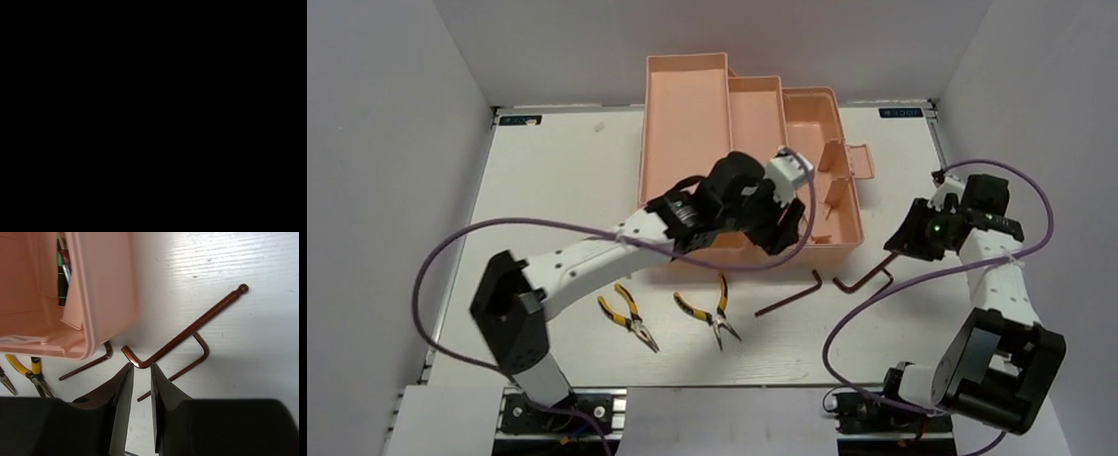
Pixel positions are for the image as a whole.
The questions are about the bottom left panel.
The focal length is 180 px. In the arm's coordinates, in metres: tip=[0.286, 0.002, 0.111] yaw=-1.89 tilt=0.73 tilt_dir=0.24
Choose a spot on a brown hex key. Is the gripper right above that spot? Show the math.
Brown hex key: pixel (187, 330)
Spot straight below the gripper: (178, 340)
Error right in the image ≈ 0.011 m
Error up in the image ≈ 0.014 m
Image right, in the arm's axes = (cos(yaw), sin(yaw)) = (cos(-1.89), sin(-1.89)) = (-0.314, -0.949)
Image up, in the arm's axes = (-sin(yaw), cos(yaw)) = (0.949, -0.314)
Move = error right · image right + error up · image up = 0.011 · (-0.314, -0.949) + 0.014 · (0.949, -0.314) = (0.010, -0.015) m
New position = tip + move = (0.286, 0.002) + (0.010, -0.015) = (0.296, -0.013) m
Length of the move = √(0.010² + (-0.015)²) = 0.018 m
Lined up (within 0.02 m)? 0.018 < 0.02, so yes
